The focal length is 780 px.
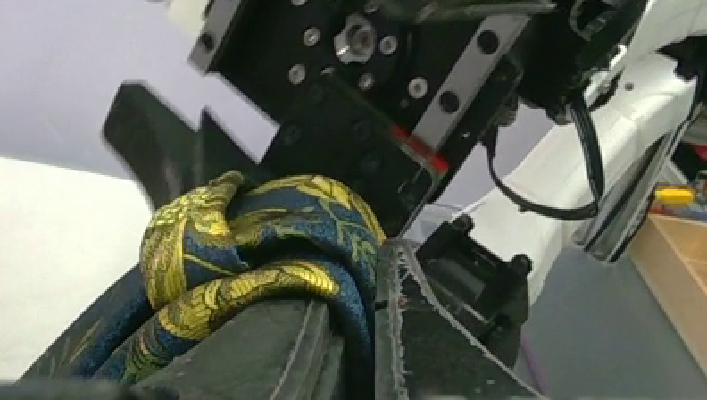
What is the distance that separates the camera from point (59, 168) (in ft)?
2.501

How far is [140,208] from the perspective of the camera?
0.688 m

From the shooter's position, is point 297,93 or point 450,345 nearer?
point 450,345

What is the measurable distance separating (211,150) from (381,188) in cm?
5.3

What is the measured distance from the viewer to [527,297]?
1.547 ft

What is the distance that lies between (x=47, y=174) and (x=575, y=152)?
46.1 cm

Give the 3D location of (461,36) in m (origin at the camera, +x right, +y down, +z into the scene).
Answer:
(0.030, -0.045, 0.208)

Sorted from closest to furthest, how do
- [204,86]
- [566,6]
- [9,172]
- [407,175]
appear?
[407,175] → [566,6] → [9,172] → [204,86]

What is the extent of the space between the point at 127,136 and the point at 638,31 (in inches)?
10.85

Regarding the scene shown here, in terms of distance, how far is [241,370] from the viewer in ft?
0.274

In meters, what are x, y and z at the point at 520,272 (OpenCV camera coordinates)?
(0.101, 0.043, 0.464)

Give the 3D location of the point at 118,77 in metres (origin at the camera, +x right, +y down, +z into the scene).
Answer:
(-0.216, -0.114, 0.721)

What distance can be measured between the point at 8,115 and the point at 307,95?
59.8 centimetres

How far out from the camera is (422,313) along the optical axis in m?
0.102

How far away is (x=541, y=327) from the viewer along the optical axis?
2.288 feet

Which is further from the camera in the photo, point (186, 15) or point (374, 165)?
point (186, 15)

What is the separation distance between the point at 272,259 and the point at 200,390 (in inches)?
1.34

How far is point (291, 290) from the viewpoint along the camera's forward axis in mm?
103

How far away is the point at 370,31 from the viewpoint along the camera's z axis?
0.223 m

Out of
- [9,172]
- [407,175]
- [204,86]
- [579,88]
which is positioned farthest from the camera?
[204,86]

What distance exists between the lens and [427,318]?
0.100 meters

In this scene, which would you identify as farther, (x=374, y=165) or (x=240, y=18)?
(x=240, y=18)

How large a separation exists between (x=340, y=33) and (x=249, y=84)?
3.9 centimetres
